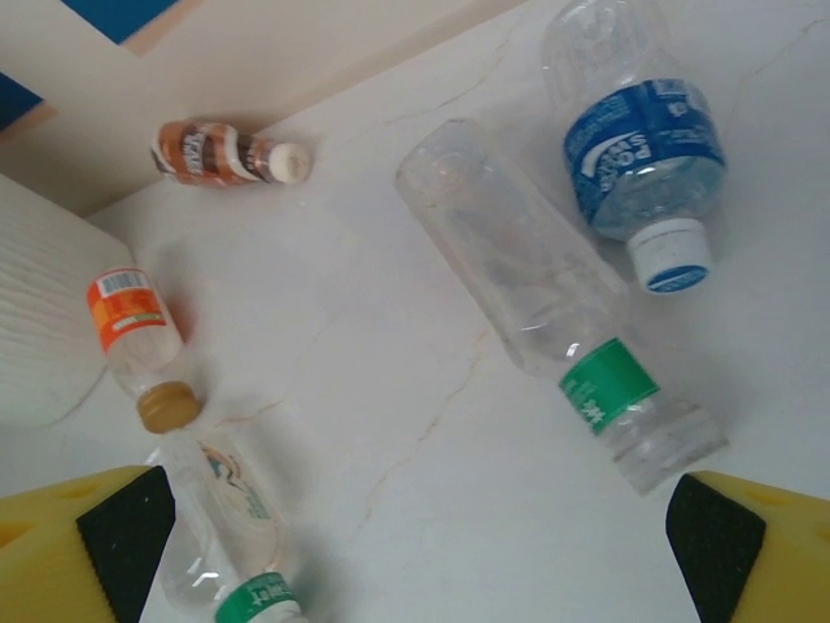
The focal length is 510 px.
Camera-to-orange-label bottle @ (122,299) range? Tell me briefly.
It's roughly 41.6 cm from the lens.
Does the orange-label bottle @ (122,299) lie on the left-hand or right-hand side of the gripper? Tell me briefly.
Going by the photo, left.
